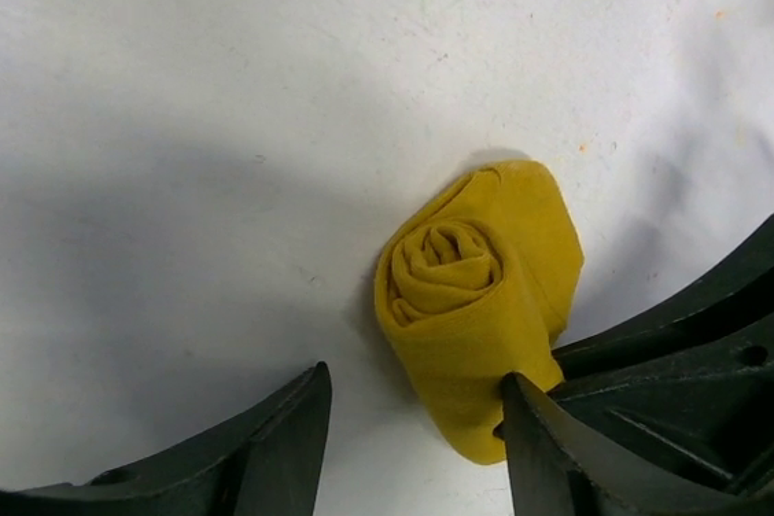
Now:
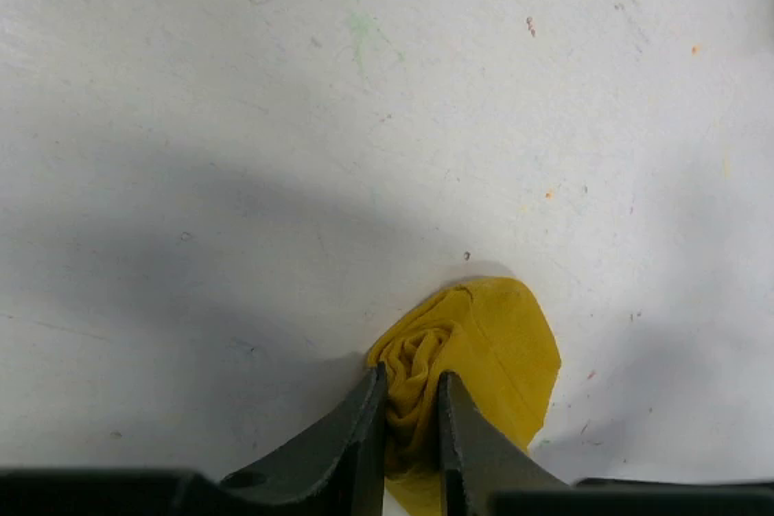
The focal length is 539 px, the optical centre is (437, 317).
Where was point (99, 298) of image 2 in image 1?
[178, 212]
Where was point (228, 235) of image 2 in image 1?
[296, 160]
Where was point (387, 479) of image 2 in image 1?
on the gripper
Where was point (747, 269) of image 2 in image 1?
hidden
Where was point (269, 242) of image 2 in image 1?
[333, 170]
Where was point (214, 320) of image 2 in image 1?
[280, 244]
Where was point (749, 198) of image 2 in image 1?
[759, 169]
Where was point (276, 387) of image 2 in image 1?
[331, 317]
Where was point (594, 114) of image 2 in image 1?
[627, 71]
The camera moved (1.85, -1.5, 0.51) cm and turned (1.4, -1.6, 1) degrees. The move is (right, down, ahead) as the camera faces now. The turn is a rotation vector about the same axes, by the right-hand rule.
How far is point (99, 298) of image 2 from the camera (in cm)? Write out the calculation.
In image 1: (178, 212)
Lens distortion: small
Without the rotation = (178, 212) rotated by (-1.4, 1.6, -1) degrees = (196, 231)
Disparity in x = 196 - 99 = 97 px
Pixels from centre = 196 - 437 = -241 px
Depth = (focal length * move right - pixels from centre * move ahead) / disparity = (539 * 1.85 - (-241) * 0.51) / 97 = (997.15 - (-122.91)) / 97 = 1120.06 / 97 = 11.5 cm
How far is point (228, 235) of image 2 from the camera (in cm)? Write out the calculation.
In image 1: (296, 160)
Lens distortion: small
Without the rotation = (296, 160) rotated by (-1.4, 1.6, -1) degrees = (310, 178)
Disparity in x = 310 - 228 = 82 px
Pixels from centre = 310 - 437 = -127 px
Depth = (focal length * move right - pixels from centre * move ahead) / disparity = (539 * 1.85 - (-127) * 0.51) / 82 = (997.15 - (-64.77)) / 82 = 1061.92 / 82 = 13.0 cm
